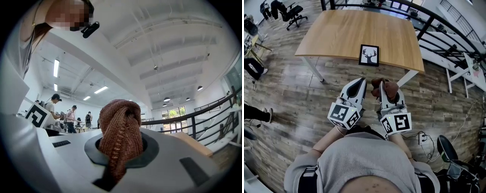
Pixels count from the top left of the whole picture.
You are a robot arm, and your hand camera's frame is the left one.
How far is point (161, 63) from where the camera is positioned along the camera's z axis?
2574mm

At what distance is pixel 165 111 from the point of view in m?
6.186

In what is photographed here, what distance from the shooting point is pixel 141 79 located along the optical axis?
3.772m

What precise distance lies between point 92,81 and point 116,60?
2970mm

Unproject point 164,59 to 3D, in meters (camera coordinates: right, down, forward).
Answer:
(2.209, -2.009, 2.312)

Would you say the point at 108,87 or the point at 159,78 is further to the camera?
the point at 108,87

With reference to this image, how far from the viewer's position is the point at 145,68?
306.9 centimetres

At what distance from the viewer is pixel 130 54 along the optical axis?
2.264m

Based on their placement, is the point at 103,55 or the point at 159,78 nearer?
the point at 103,55

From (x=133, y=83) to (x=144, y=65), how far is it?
139.8 centimetres

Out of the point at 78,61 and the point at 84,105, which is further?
the point at 84,105

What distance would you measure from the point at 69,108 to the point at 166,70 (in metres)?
8.945

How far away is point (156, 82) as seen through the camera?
163.85 inches

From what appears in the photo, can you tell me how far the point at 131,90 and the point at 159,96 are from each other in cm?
535.0

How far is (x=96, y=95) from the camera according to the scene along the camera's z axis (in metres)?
5.912

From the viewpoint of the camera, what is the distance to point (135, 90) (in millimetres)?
2544

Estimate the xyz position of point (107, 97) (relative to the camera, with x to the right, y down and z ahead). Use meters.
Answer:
(-1.706, 0.001, 6.551)
